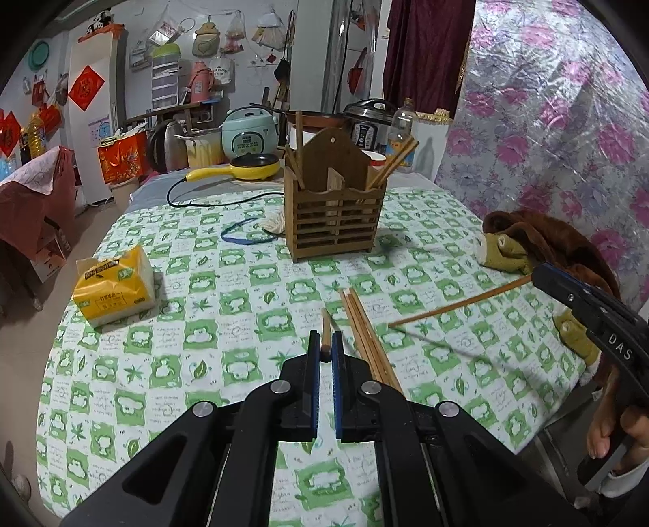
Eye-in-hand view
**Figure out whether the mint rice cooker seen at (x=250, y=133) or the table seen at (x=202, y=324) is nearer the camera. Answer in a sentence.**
Of the table seen at (x=202, y=324) and the mint rice cooker seen at (x=250, y=133), nearest the camera position is the table.

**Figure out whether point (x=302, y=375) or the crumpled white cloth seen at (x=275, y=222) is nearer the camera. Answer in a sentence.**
Of the crumpled white cloth seen at (x=275, y=222) and point (x=302, y=375), nearest the camera position is point (x=302, y=375).

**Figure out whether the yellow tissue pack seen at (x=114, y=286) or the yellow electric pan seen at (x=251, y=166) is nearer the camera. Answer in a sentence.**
Of the yellow electric pan seen at (x=251, y=166) and the yellow tissue pack seen at (x=114, y=286), nearest the camera position is the yellow tissue pack.

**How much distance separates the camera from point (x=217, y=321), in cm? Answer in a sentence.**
The distance between the lens and point (x=217, y=321) is 29 centimetres.

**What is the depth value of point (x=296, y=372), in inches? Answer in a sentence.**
Looking through the camera, point (x=296, y=372) is about 4 inches away.

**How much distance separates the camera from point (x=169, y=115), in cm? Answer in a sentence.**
The depth of point (x=169, y=115) is 139 centimetres.

